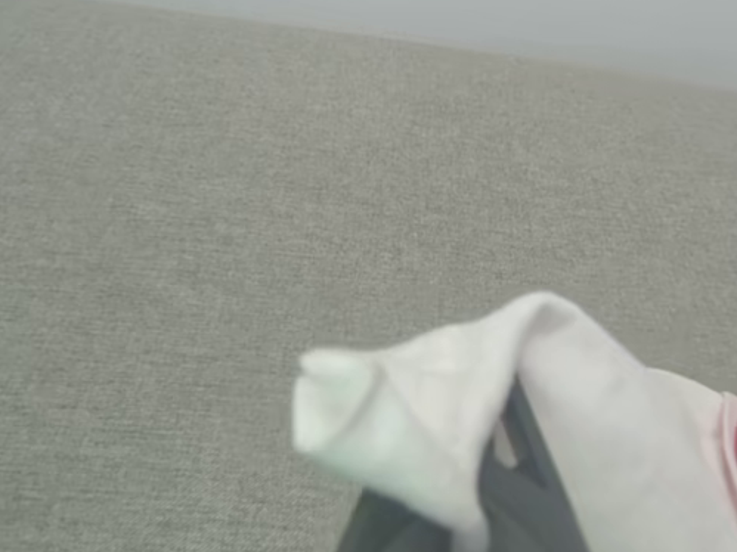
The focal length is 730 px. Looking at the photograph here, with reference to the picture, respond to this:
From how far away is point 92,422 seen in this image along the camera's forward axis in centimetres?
23.2

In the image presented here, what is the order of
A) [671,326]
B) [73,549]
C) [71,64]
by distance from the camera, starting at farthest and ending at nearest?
[71,64] > [671,326] > [73,549]

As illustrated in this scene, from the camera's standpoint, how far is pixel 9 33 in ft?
1.380

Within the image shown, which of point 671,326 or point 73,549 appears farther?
point 671,326

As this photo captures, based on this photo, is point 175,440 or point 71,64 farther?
point 71,64

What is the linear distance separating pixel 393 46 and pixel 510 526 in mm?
406

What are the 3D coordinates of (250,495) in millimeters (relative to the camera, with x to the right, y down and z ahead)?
(-34, 63, 216)

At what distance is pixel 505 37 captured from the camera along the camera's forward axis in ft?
2.031

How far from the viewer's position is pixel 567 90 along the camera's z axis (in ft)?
1.366

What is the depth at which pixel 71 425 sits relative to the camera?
0.231 metres

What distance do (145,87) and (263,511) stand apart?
0.790ft

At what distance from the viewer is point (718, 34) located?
59.3 centimetres

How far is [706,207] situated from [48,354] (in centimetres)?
27.7

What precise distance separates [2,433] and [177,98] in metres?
0.195

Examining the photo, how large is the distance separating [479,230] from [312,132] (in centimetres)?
9.9

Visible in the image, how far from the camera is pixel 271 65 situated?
40.8 centimetres

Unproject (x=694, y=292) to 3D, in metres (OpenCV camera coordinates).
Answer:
(0.133, 0.006, 0.280)

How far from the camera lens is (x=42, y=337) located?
255 millimetres

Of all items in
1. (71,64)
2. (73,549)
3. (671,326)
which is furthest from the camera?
(71,64)

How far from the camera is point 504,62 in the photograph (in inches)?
17.36

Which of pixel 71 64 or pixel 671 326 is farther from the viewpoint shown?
pixel 71 64

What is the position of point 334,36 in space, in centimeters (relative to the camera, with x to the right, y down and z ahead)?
(-1.9, -14.4, 45.3)

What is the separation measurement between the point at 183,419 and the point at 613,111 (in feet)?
0.950
